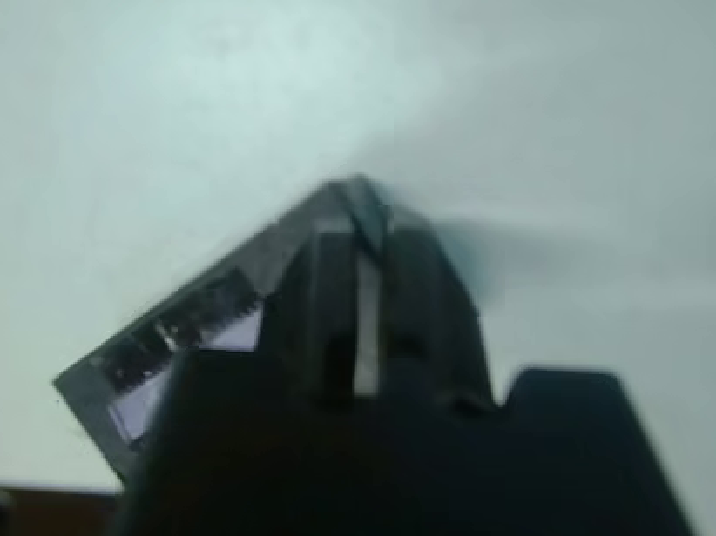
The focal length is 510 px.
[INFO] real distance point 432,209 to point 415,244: 47 millimetres.
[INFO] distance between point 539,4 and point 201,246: 111 millimetres.
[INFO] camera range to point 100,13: 147 millimetres.
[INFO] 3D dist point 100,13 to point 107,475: 161 millimetres.
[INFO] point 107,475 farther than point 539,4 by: 80 millimetres.
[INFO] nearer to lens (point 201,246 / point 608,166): Point 608,166.
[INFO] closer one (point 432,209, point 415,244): Point 415,244.
